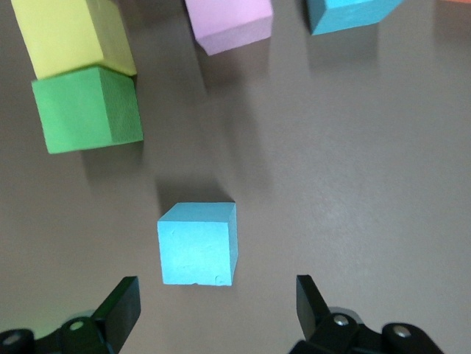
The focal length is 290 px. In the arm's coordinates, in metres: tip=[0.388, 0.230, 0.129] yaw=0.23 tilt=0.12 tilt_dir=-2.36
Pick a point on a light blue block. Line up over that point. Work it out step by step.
Light blue block: at (197, 242)
Spot straight below the gripper: (234, 226)
Offset right in the picture ≈ -0.030 m
Offset up in the picture ≈ -0.009 m
Picture right, in the arm's axes = (cos(yaw), sin(yaw)) = (cos(0.23), sin(0.23)) = (0.974, 0.228)
Picture up, in the arm's axes = (-sin(yaw), cos(yaw)) = (-0.228, 0.974)
Move = offset right × picture right + offset up × picture up = -0.030 × (0.974, 0.228) + (-0.009) × (-0.228, 0.974) = (-0.027, -0.016) m
Goal = tip + move = (0.388, 0.230) + (-0.027, -0.016) = (0.361, 0.214) m
Length of the move = √((-0.027)² + (-0.016)²) = 0.031 m
Already lined up (within 0.02 m)? 0.031 ≥ 0.02, so no
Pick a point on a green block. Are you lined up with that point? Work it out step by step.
Green block: at (87, 110)
Spot straight below the gripper: (234, 226)
Offset right in the picture ≈ -0.115 m
Offset up in the picture ≈ 0.101 m
Picture right, in the arm's axes = (cos(yaw), sin(yaw)) = (cos(0.23), sin(0.23)) = (0.974, 0.228)
Picture up, in the arm's axes = (-sin(yaw), cos(yaw)) = (-0.228, 0.974)
Move = offset right × picture right + offset up × picture up = -0.115 × (0.974, 0.228) + 0.101 × (-0.228, 0.974) = (-0.135, 0.072) m
Goal = tip + move = (0.388, 0.230) + (-0.135, 0.072) = (0.253, 0.302) m
Length of the move = √((-0.135)² + 0.072²) = 0.153 m
Lined up (within 0.02 m)? 0.153 ≥ 0.02, so no
